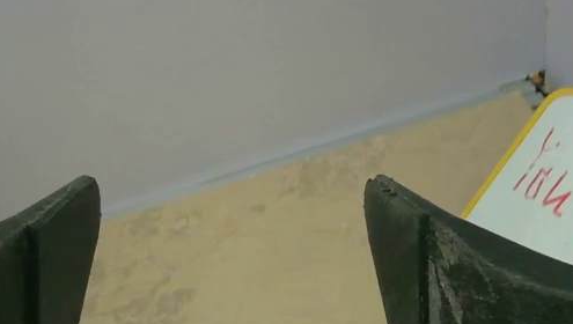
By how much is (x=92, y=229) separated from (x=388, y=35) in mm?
609

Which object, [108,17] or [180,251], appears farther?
[180,251]

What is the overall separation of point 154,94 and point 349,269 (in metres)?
0.36

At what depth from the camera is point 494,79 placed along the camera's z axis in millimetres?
759

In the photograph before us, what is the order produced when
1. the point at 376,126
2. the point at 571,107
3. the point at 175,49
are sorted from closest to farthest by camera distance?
the point at 571,107 < the point at 175,49 < the point at 376,126

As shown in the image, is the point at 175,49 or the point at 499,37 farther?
the point at 499,37

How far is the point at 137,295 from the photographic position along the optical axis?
704 millimetres

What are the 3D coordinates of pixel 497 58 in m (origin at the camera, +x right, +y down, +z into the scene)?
(0.296, -0.148, 0.734)

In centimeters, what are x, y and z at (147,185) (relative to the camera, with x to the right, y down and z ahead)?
(-23.3, 4.0, 82.8)

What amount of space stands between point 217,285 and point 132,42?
0.34 metres

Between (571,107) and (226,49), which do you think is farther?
(226,49)

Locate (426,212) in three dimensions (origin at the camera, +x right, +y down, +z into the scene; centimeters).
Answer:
(3.0, 1.1, 11.4)

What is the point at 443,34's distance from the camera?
696 mm

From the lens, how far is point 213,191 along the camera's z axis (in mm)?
799

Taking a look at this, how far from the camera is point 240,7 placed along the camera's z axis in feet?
2.06

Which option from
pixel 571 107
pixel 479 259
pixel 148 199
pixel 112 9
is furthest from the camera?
pixel 148 199

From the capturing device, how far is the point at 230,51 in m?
0.67

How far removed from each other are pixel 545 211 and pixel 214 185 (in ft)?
1.65

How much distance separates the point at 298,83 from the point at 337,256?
0.807 feet

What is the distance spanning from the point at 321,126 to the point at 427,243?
2.220ft

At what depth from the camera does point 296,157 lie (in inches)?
31.21

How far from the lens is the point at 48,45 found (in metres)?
0.63

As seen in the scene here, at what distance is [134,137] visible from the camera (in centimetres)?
75.4
